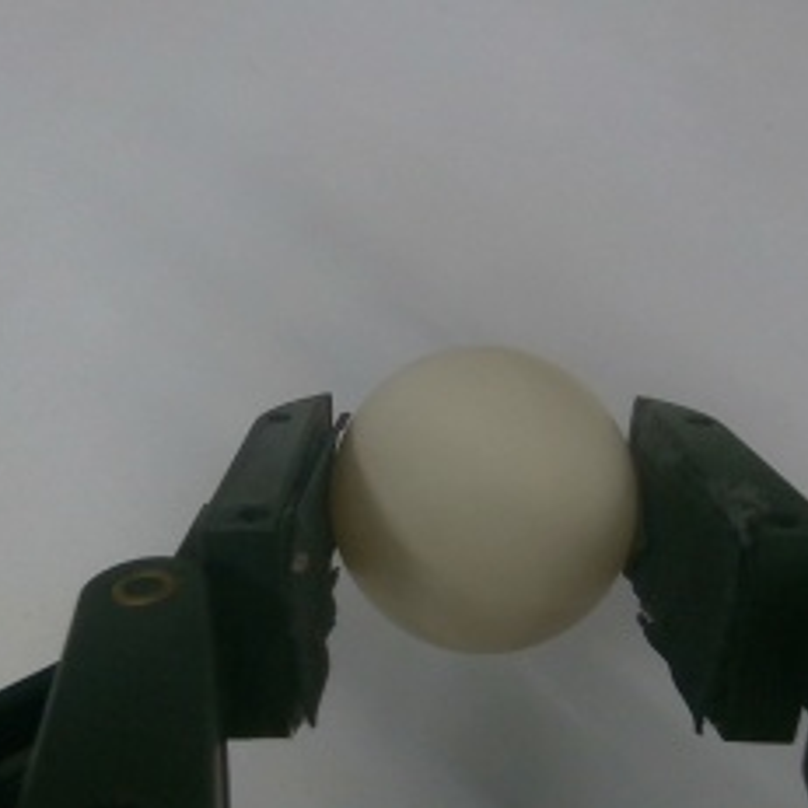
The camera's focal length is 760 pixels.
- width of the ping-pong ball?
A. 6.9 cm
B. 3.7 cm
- B. 3.7 cm
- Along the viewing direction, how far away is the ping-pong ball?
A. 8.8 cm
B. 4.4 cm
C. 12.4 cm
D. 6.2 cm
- A. 8.8 cm
